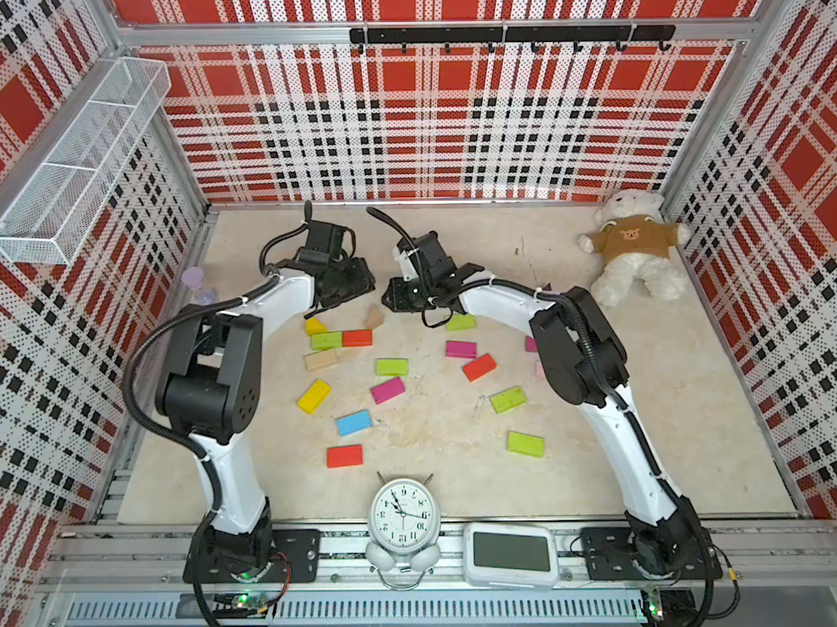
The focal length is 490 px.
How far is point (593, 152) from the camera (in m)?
1.187
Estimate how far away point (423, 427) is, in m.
0.883
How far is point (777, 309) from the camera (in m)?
0.901
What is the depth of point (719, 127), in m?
1.053
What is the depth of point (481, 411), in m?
0.901
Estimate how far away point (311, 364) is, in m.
0.954
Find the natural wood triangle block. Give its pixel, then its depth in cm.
(375, 316), 102.8 cm
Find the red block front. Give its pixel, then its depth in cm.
(351, 456), 84.8 cm
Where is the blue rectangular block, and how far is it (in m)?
(351, 423), 0.887 m
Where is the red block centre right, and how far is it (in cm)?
(477, 368), 95.3 cm
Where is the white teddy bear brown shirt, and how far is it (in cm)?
(632, 241), 105.8 cm
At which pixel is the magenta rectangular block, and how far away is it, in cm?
(381, 393), 91.8 cm
